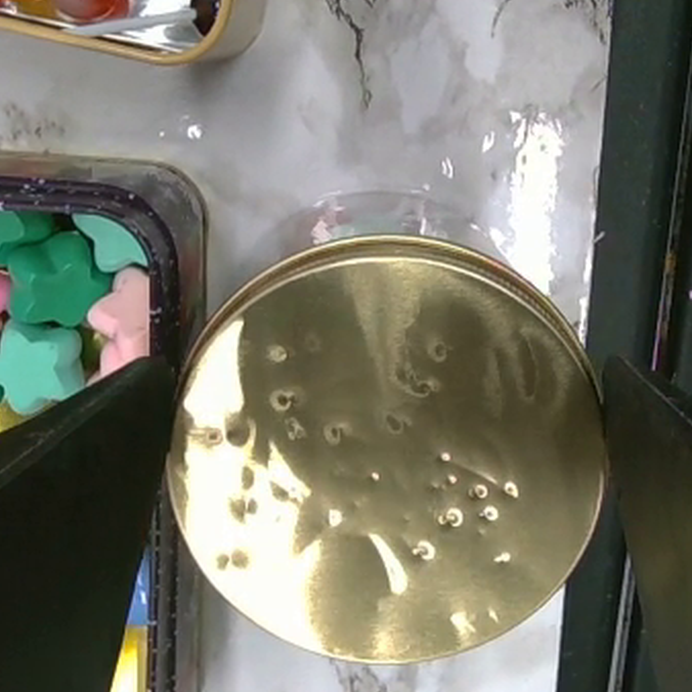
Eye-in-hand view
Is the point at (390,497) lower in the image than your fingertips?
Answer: yes
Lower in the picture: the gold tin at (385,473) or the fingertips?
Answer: the gold tin at (385,473)
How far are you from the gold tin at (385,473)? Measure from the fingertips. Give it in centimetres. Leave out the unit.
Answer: 1.9
